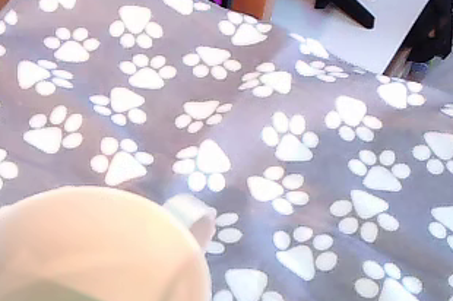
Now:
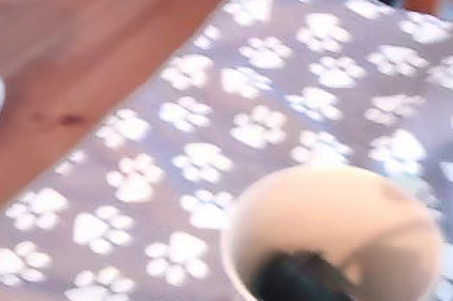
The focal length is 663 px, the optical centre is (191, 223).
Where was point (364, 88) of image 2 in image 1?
[176, 92]
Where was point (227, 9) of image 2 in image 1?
out of view
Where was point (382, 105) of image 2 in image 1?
[193, 112]
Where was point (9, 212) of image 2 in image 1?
out of view
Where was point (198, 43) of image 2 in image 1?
out of view
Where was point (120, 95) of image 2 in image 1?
out of view
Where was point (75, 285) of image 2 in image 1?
out of view
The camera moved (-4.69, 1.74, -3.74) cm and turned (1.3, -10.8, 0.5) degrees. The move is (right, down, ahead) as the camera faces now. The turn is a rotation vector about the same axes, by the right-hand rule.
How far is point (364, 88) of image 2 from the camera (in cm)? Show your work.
Match in image 1: (176, 92)
Lens distortion: small
With the camera's turn undone = (176, 92) rotated by (-1.3, 10.8, -0.5) degrees = (301, 106)
Disparity in x = 301 − 364 = -63 px
Pixels from centre = 301 − 191 = 110 px
Depth = (focal length × move right − pixels from centre × move ahead) ÷ disparity = (663 × (-4.69) − 110 × (-3.74)) ÷ (-63) = (-3109.47 − (-411.4)) ÷ (-63) = -2698.07 ÷ (-63) = 42.8 cm
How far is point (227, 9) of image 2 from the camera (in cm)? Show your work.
Match in image 1: out of view, so can't triangulate
Depth by eye ≈ 47.7 cm
